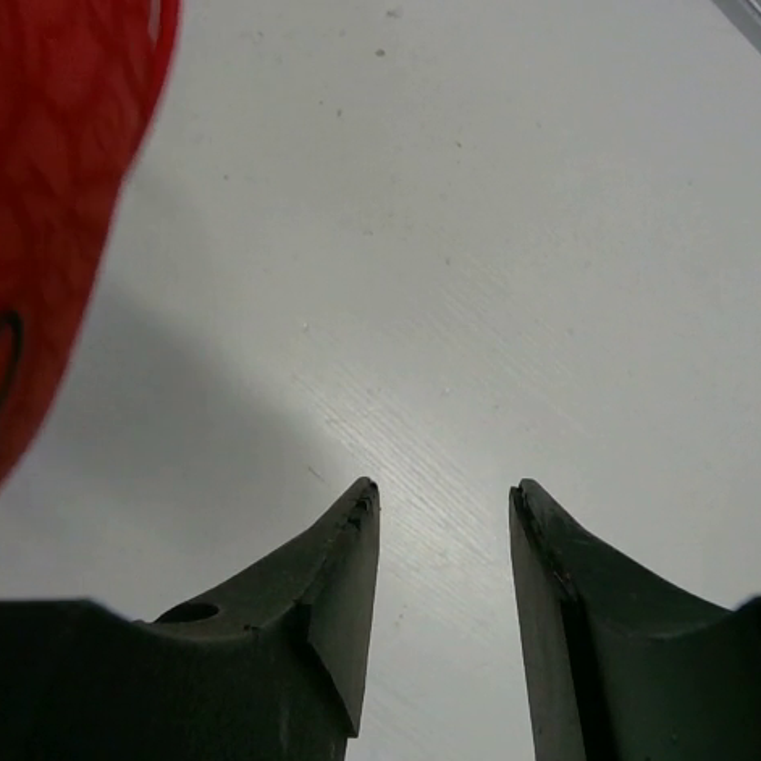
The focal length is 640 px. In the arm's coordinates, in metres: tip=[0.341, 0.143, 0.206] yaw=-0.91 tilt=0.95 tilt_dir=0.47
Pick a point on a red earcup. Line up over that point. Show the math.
Red earcup: at (8, 194)
Spot straight below the gripper: (348, 464)
Gap right in the picture ≈ -0.061 m
Gap up in the picture ≈ 0.034 m
Picture right, in the arm's axes = (cos(yaw), sin(yaw)) = (cos(-0.91), sin(-0.91)) = (0.614, -0.790)
Picture up, in the arm's axes = (-sin(yaw), cos(yaw)) = (0.790, 0.614)
Move = gap right * picture right + gap up * picture up = -0.061 * (0.614, -0.790) + 0.034 * (0.790, 0.614) = (-0.011, 0.069) m
Goal = tip + move = (0.341, 0.143) + (-0.011, 0.069) = (0.330, 0.212) m
Length of the move = sqrt((-0.011)^2 + 0.069^2) = 0.070 m
Lined up already (within 0.02 m)? 0.070 >= 0.02, so no
